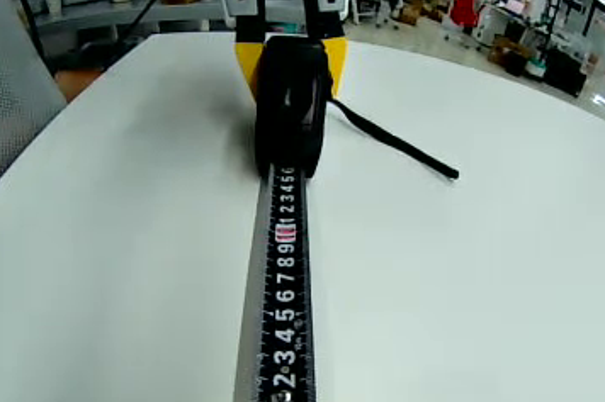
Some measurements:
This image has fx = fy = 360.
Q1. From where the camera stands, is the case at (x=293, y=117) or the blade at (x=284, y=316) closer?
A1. The blade.

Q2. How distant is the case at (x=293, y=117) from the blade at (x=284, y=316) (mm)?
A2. 127 millimetres.

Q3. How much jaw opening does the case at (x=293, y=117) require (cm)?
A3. 4.5 centimetres.

